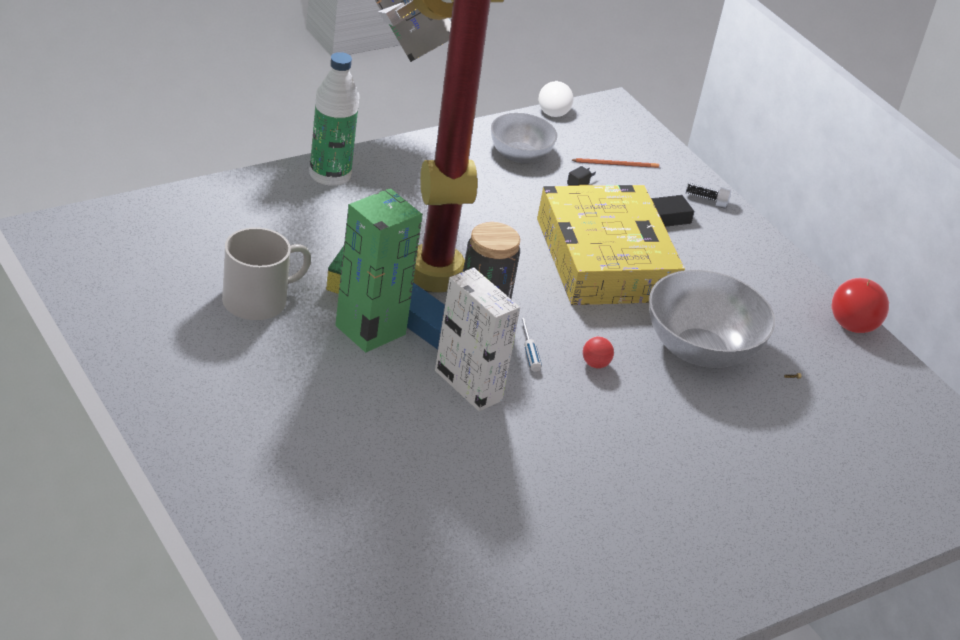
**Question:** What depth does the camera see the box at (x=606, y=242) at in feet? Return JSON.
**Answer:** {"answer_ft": 7.9}

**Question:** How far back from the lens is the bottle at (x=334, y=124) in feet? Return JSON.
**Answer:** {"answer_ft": 8.1}

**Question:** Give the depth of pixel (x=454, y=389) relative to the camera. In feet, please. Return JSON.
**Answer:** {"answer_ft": 7.3}

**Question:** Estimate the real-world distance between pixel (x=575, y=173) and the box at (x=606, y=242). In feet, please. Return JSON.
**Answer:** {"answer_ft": 0.7}

